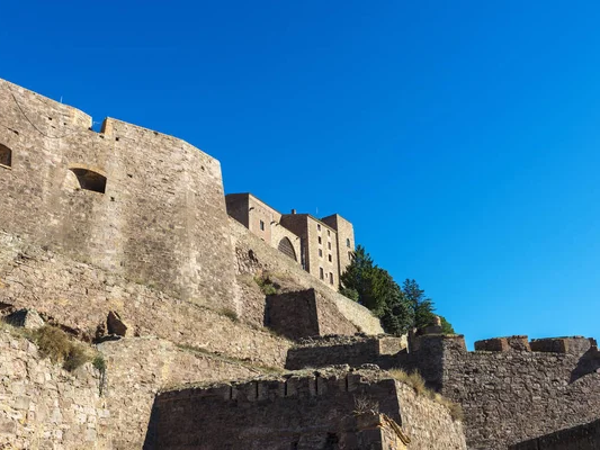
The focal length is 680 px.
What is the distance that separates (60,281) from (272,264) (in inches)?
611

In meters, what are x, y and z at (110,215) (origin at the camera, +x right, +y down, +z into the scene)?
(-5.73, -0.29, 20.70)

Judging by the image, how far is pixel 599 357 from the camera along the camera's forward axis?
19.7 m

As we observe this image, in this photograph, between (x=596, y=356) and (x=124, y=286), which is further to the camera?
(x=596, y=356)

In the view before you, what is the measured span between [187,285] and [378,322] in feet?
62.1

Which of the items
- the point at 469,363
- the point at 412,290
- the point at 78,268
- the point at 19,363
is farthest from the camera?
the point at 412,290

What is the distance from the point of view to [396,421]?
42.3 ft

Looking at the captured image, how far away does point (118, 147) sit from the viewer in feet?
73.5

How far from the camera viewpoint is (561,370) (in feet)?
63.9

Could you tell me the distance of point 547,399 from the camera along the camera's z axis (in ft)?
62.0

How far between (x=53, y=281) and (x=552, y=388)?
13562mm

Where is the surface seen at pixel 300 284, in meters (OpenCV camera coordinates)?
(0.00, 2.78, 32.13)

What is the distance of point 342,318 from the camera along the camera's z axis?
89.3 ft

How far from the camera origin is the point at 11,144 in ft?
63.3

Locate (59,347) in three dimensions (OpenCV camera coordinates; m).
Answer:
(-4.04, 2.05, 11.45)

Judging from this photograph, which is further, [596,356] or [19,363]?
[596,356]

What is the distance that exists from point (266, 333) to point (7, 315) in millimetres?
8442

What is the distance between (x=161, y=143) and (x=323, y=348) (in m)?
9.32

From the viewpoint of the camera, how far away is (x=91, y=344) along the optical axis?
13.7 m

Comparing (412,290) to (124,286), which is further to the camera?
(412,290)

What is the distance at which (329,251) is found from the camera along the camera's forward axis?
58.8m

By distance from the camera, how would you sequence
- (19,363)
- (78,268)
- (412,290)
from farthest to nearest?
(412,290)
(78,268)
(19,363)

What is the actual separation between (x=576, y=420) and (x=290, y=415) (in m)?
9.88
